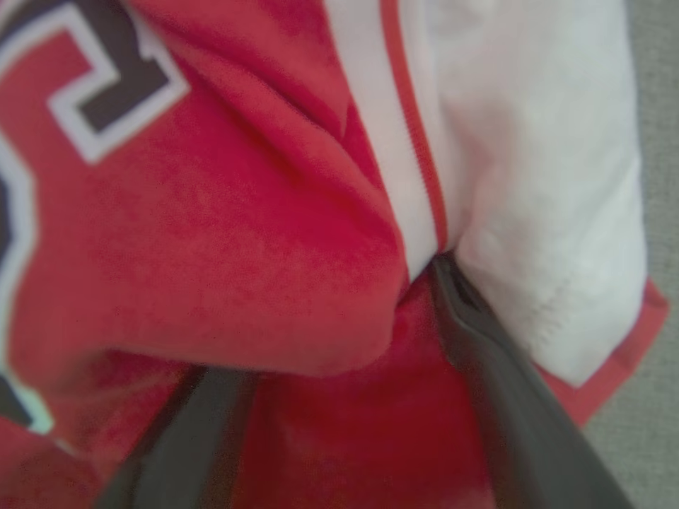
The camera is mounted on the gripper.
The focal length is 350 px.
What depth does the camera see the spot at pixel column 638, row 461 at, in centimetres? 9 centimetres
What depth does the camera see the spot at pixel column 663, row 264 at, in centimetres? 8 centimetres
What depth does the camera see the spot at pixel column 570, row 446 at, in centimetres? 6 centimetres
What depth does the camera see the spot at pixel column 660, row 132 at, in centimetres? 8 centimetres
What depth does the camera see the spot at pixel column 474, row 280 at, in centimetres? 9 centimetres
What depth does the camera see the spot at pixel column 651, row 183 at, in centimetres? 8 centimetres
